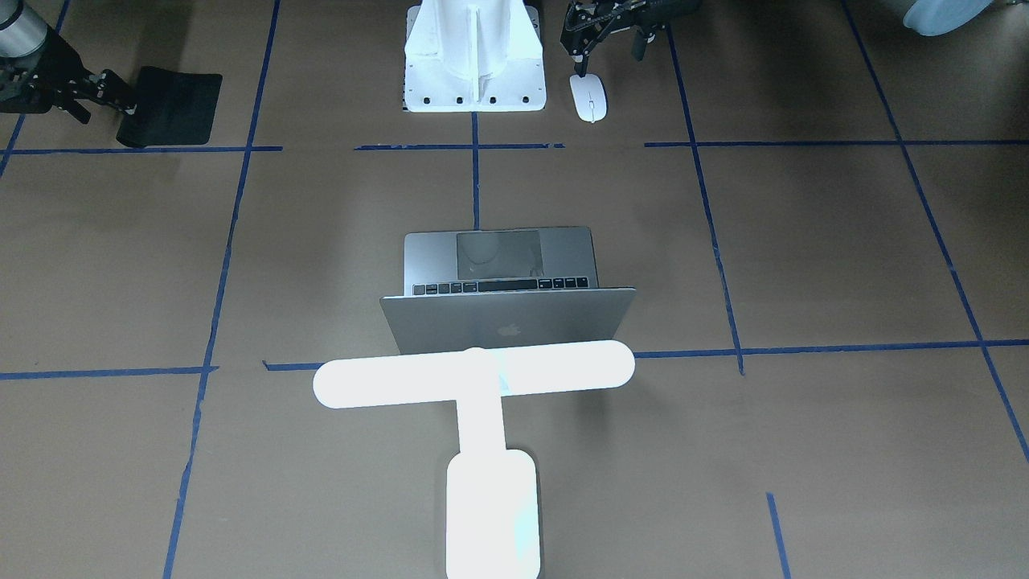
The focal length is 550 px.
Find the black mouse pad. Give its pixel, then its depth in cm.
(166, 107), 100.2 cm
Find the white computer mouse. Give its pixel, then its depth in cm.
(588, 92), 102.7 cm
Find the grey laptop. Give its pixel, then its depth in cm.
(474, 287), 87.3 cm
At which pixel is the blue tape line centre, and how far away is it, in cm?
(476, 181), 96.5 cm
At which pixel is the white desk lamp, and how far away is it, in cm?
(493, 517), 42.7 cm
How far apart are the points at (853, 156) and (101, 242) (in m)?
1.30
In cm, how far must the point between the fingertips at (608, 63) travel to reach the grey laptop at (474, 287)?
37.9
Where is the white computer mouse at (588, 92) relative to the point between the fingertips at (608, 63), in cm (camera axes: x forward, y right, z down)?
25.1, 0.6, -5.2
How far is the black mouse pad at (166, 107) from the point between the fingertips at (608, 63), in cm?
79.4
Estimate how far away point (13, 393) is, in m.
0.78
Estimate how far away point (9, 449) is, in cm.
75.5
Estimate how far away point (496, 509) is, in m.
0.43
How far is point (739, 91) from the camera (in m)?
1.08
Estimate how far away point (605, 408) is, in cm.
81.5
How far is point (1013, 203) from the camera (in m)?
1.01
